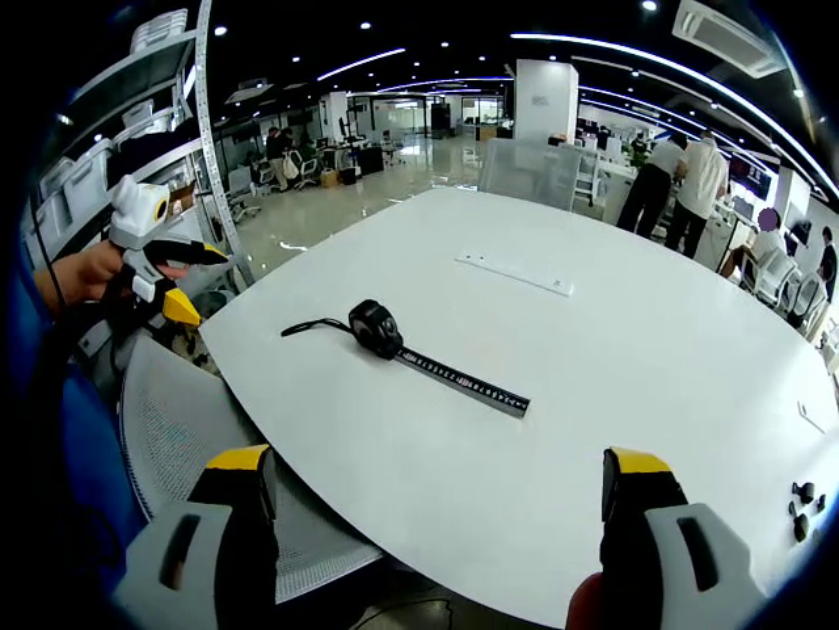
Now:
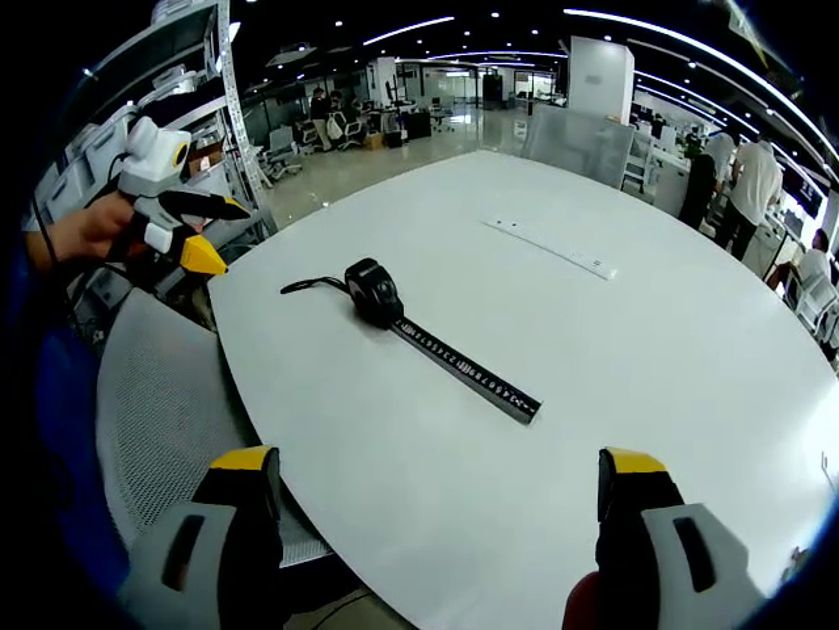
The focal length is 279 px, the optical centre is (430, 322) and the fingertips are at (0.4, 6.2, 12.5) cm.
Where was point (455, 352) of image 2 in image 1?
[454, 370]
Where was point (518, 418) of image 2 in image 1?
[513, 414]
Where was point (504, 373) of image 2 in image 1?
[494, 382]
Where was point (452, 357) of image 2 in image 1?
[452, 375]
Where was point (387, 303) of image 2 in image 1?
[390, 337]
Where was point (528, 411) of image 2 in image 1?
[521, 407]
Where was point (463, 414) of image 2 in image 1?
[464, 419]
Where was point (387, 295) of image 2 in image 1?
[390, 330]
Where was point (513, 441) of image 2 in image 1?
[509, 436]
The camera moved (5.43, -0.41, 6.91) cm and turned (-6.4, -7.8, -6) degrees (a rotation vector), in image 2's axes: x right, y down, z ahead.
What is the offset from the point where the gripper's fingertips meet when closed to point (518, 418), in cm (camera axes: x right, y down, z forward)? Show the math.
Match in image 1: (513, 414)
Lens distortion: small
Without the rotation = (513, 414) rotated by (6.4, 7.8, 6) degrees = (544, 394)
Shift in x = 544 - 518 = 26 px
Pixels from centre = 544 - 430 = 114 px
Depth = (focal length * move right - pixels from centre * move ahead) / shift = (279 * 5.43 - 114 * 6.91) / 26 = (1514.97 - 787.74) / 26 = 727.23 / 26 = 28.0 cm
Right of the camera: about 9.6 cm
Down from the camera: about 10.4 cm
From the fingertips = (right, down, depth) - fingertips = (9.6, 10.4, 28.0) - (0.4, 6.2, 12.5) = (9.2, 4.2, 15.5) cm
Between the fingers? no
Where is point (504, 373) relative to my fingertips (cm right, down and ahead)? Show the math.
Match in image 1: (494, 382)
Lens distortion: small
Without the rotation = (494, 382) rotated by (6.4, 7.8, 6) degrees = (529, 360)
Shift in x = 529 - 504 = 25 px
Pixels from centre = 529 - 430 = 99 px
Depth = (focal length * move right - pixels from centre * move ahead) / shift = (279 * 5.43 - 99 * 6.91) / 25 = (1514.97 - 684.09) / 25 = 830.88 / 25 = 33.2 cm
Right of the camera: about 9.1 cm
Down from the camera: about 6.3 cm
From the fingertips = (right, down, depth) - fingertips = (9.1, 6.3, 33.2) - (0.4, 6.2, 12.5) = (8.7, 0.1, 20.7) cm
Between the fingers? no
